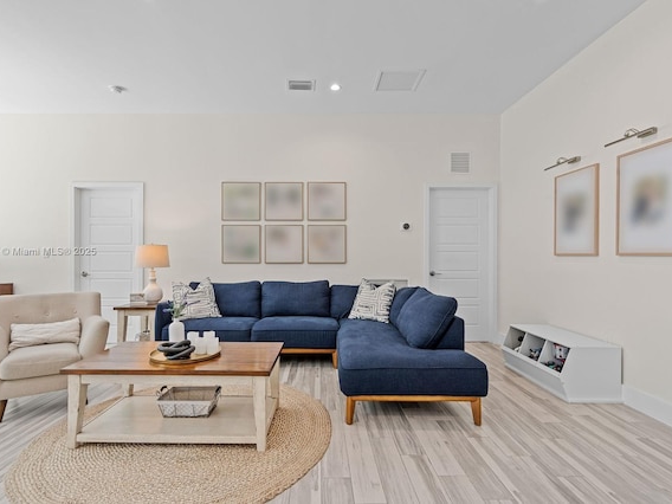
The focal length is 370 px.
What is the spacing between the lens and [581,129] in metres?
3.45

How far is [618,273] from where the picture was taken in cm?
301

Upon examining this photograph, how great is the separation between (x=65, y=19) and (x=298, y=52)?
6.04 ft

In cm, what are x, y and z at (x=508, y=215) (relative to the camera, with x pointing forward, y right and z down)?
(475, 217, -46)

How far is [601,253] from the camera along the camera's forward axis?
319cm

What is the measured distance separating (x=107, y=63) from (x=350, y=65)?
2337mm

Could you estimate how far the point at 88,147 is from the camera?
4.66m

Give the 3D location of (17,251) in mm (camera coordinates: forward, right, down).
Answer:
(4577, -4081, -8)

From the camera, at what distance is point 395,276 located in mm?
4844

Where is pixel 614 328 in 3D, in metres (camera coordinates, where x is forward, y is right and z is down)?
(3.03, 2.22, 0.61)

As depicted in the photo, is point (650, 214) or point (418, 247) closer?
point (650, 214)

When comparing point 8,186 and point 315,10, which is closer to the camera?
point 315,10

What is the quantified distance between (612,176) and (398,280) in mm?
2475

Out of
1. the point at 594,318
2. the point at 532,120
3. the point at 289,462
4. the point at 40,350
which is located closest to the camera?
the point at 289,462

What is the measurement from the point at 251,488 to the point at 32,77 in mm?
4431

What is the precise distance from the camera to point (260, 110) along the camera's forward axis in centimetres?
466

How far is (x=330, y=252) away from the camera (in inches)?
189

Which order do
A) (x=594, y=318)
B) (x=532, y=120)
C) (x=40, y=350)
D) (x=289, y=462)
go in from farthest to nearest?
(x=532, y=120) > (x=594, y=318) > (x=40, y=350) > (x=289, y=462)

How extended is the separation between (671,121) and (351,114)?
10.4ft

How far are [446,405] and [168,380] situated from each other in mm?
2025

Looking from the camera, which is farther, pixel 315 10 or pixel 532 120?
pixel 532 120

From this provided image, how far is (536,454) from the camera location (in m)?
2.17

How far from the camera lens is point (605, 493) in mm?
1813
